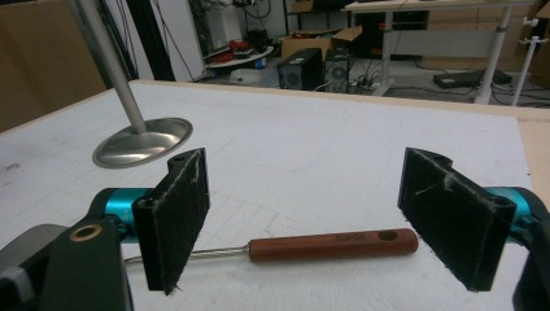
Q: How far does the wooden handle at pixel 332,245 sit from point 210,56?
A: Best guess: 292.8 centimetres.
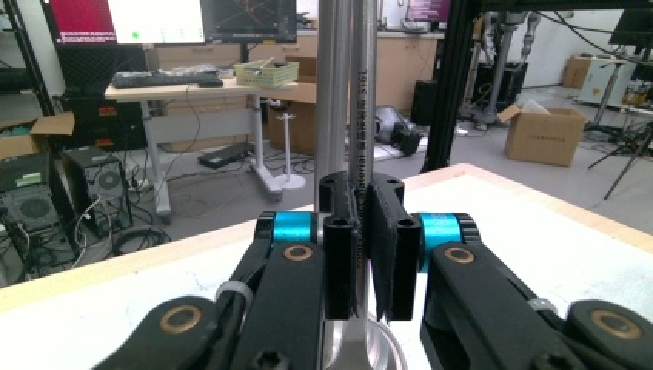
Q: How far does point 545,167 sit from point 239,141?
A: Best guess: 230.0 centimetres.
